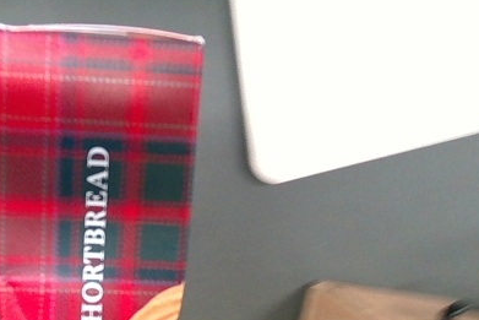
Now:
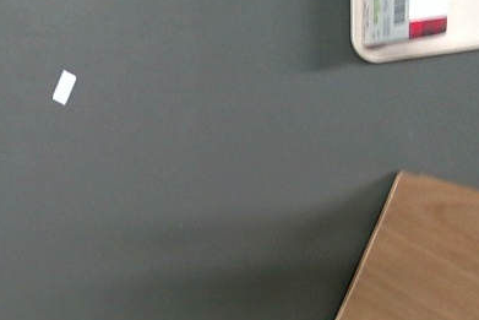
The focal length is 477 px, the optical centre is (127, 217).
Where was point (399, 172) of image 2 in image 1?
[318, 283]
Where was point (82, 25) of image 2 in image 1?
out of view
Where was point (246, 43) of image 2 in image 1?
hidden
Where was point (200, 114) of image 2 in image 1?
hidden
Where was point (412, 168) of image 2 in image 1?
[325, 278]
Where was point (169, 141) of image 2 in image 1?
hidden
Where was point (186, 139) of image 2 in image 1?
hidden
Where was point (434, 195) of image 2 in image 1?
out of view
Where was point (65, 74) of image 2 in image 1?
out of view
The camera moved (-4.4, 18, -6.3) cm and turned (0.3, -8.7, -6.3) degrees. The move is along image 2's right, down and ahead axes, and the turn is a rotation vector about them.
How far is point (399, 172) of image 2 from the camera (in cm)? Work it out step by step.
In image 1: (318, 283)
Lens distortion: small
Corrected for the turn = (318, 283) rotated by (-0.3, 8.7, 6.3) degrees = (399, 317)
Parallax in y = 317 - 172 = 145 px
Pixels from centre = 317 - 217 = 100 px
Depth = (focal length × move down - pixels from centre × move ahead) / parallax = (477 × 18 - 100 × (-6.3)) / 145 = (8586 - (-630)) / 145 = 9216 / 145 = 63.6 cm
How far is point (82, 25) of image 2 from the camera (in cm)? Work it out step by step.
In image 1: out of view, so can't triangulate
Estimated depth ≈ 56.7 cm
